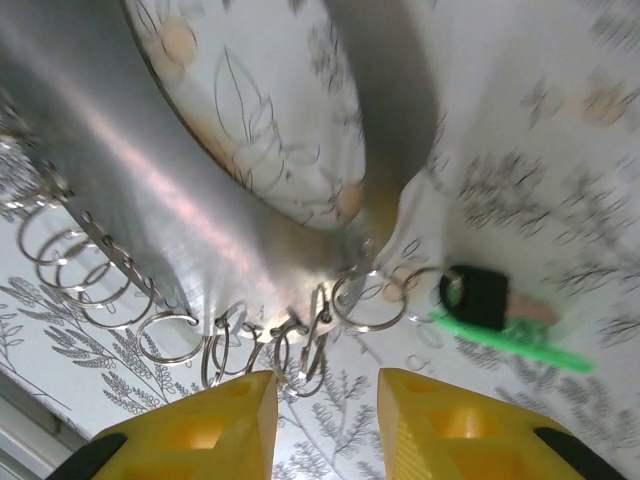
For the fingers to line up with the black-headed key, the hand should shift 47 mm right.
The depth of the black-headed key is 119 mm.
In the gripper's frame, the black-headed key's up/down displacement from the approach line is 5 mm up.
